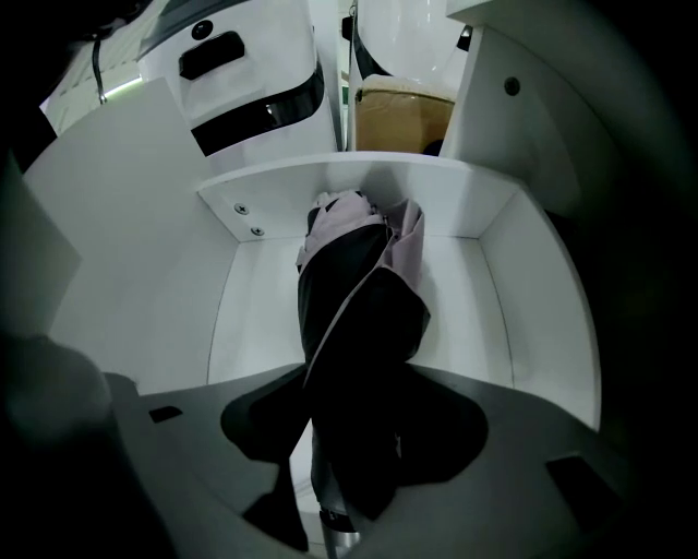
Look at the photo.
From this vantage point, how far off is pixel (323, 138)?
14.0 in
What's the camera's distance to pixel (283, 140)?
12.7 in
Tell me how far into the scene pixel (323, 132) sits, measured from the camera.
13.5 in
